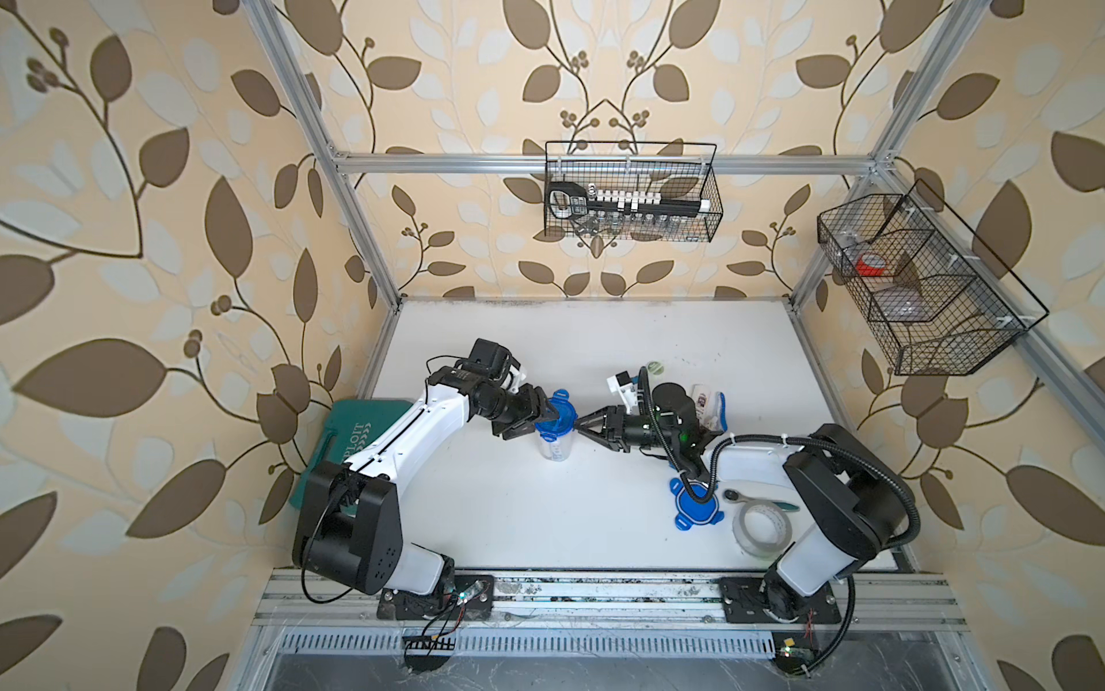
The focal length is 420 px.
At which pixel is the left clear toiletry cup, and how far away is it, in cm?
(558, 450), 87.1 cm
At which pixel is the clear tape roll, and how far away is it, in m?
(762, 529), 0.831 m
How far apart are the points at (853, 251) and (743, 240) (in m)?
0.277
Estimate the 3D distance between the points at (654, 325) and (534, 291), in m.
0.359
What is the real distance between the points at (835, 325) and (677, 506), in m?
0.670
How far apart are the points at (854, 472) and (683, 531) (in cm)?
39.8
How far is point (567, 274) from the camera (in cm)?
119.2
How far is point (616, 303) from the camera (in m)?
1.230
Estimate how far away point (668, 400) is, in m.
0.697
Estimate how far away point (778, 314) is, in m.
1.201
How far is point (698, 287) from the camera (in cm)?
122.8
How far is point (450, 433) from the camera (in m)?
0.585
